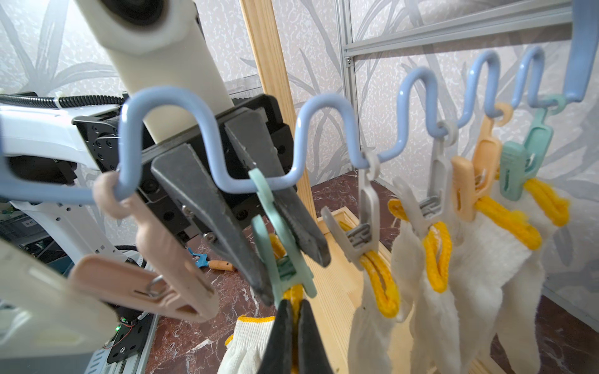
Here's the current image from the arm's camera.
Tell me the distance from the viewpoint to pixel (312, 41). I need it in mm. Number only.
665
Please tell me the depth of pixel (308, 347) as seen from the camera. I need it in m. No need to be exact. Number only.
0.07
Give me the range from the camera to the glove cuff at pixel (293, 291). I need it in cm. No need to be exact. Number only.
9
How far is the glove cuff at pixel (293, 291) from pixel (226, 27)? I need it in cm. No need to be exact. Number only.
71
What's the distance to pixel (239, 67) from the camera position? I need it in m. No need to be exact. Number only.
0.64
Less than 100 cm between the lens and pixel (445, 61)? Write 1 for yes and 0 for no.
1
